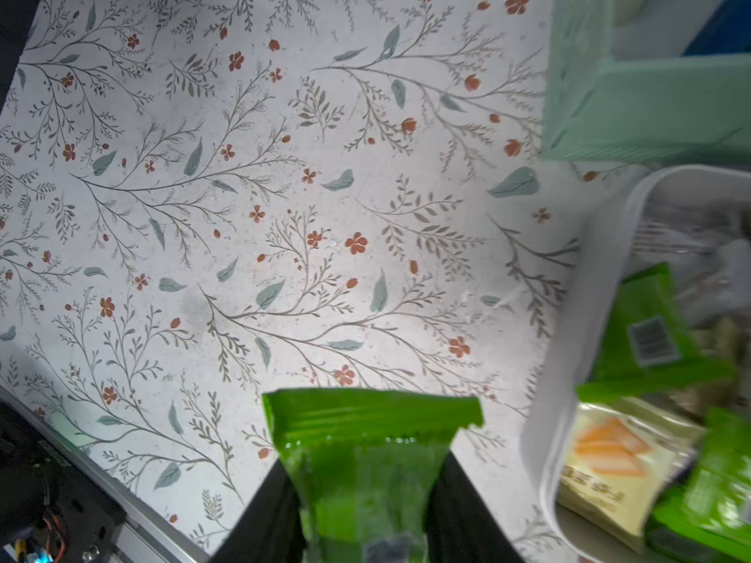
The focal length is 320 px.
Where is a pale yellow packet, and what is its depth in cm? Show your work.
Pixel: (633, 442)
Opposite edges: (588, 519), (651, 405)
Size in the image = √((651 - 588)² + (519 - 405)²) = 130 px
True size ≈ 6.9 cm
Depth = focal length · true size / size in the image = 320 · 6.9 / 130 = 17.0 cm
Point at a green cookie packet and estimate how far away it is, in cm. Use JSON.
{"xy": [648, 360], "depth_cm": 14.1}
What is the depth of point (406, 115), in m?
0.250
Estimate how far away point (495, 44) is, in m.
0.237
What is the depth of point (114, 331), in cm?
30.2
